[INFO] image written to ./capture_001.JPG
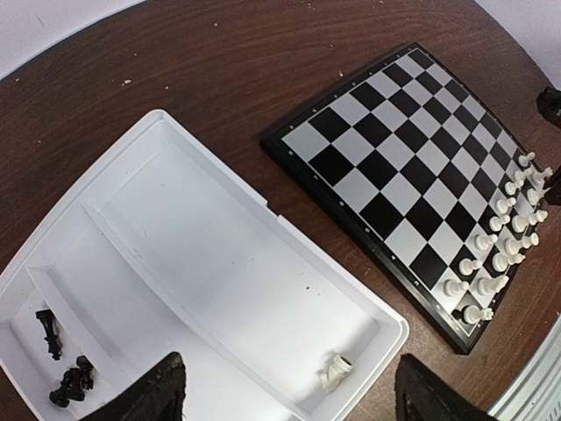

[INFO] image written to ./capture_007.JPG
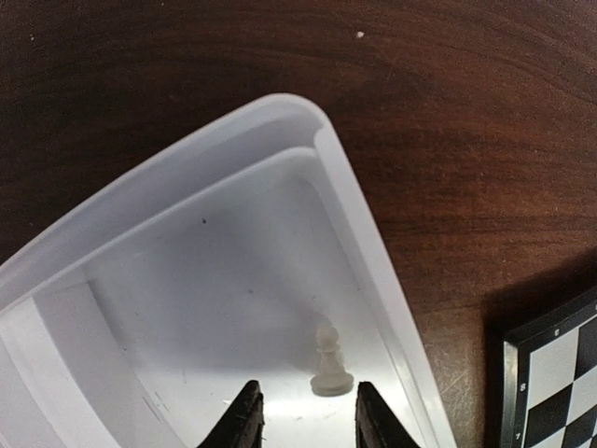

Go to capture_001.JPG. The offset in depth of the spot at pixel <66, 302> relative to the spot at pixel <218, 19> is -120 millimetres.
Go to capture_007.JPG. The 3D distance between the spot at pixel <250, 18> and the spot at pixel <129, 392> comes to 157 millimetres.
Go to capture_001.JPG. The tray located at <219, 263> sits 237 millimetres from the camera.
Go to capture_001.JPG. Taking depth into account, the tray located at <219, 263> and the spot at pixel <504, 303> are 302 millimetres apart.
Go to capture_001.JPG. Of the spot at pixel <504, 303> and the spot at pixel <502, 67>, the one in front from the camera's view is the spot at pixel <504, 303>.
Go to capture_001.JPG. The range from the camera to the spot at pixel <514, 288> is 265 millimetres.
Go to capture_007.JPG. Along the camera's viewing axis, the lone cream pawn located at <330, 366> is 110 millimetres out.
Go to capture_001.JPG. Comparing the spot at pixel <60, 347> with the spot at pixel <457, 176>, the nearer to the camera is the spot at pixel <60, 347>.
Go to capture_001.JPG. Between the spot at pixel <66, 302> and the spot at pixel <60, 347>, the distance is 43 millimetres.
